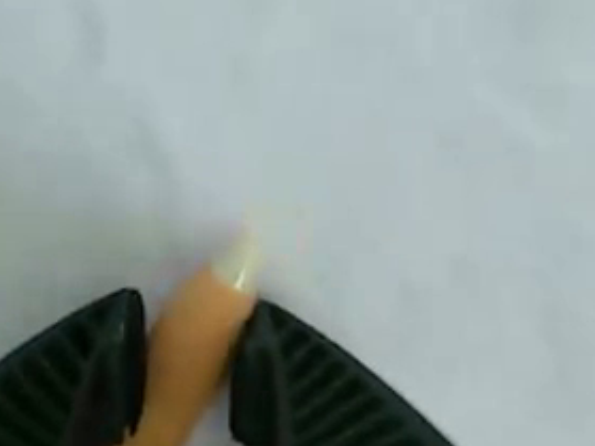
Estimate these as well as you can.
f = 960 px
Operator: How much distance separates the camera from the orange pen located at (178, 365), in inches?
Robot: 5.1 in
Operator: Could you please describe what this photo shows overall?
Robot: Two black, ribbed gripper fingers reach in from the bottom of the photo, with a slim orange object that looks like a pen between them. Its pale, tapered tip points up over a plain whitish surface. The picture is rather blurry, and the rest of the surface looks empty.
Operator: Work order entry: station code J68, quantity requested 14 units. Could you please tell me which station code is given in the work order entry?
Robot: The station code is J68.
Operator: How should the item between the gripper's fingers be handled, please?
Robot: Grip gently, protecting the tip.
